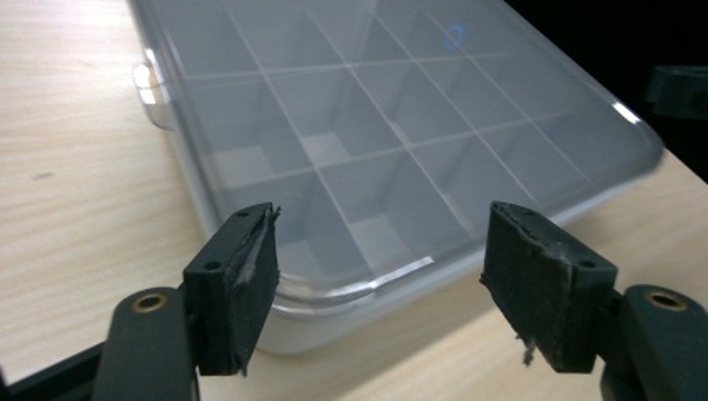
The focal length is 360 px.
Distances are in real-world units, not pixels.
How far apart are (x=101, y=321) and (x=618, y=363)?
203mm

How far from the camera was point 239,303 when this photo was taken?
0.07 m

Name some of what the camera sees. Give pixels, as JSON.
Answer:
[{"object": "box", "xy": [401, 126]}]

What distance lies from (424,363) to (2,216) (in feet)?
0.79

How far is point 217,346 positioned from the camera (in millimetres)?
69

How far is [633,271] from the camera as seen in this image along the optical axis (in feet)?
1.00

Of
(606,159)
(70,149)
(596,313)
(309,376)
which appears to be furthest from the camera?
(606,159)

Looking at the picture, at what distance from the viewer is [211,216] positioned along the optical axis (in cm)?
12.5

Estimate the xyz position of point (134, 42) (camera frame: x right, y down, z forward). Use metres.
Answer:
(-0.174, -0.125, 0.285)

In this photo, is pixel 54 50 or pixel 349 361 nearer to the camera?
pixel 349 361

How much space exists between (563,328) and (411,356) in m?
0.15

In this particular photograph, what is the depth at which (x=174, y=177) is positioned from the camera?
22.8 centimetres

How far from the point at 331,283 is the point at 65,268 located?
146mm

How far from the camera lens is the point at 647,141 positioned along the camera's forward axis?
0.26 metres

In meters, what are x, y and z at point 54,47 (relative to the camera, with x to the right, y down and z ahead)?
(-0.215, -0.110, 0.258)

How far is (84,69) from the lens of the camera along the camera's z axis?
255mm

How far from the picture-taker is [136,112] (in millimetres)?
248

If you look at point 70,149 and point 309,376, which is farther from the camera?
point 70,149
